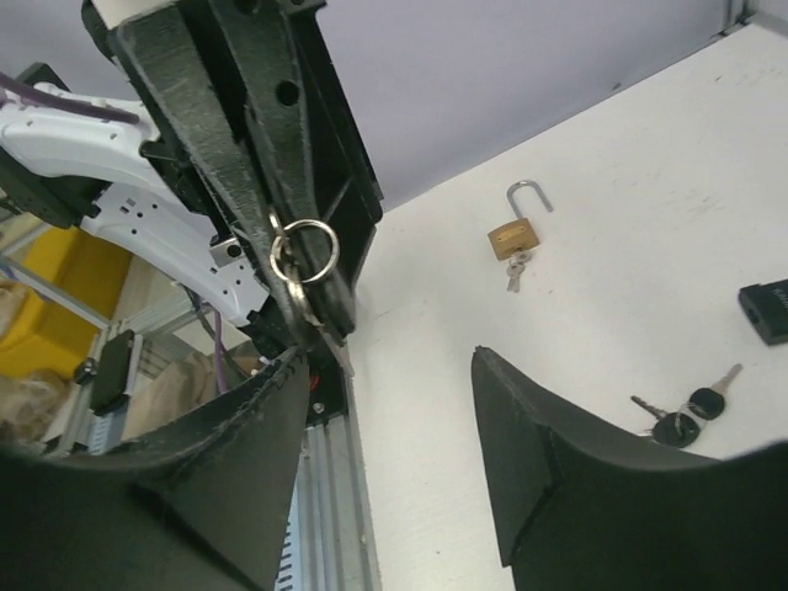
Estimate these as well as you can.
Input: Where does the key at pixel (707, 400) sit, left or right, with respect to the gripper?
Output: Right
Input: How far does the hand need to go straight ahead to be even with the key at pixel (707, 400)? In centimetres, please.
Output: 11.7 centimetres
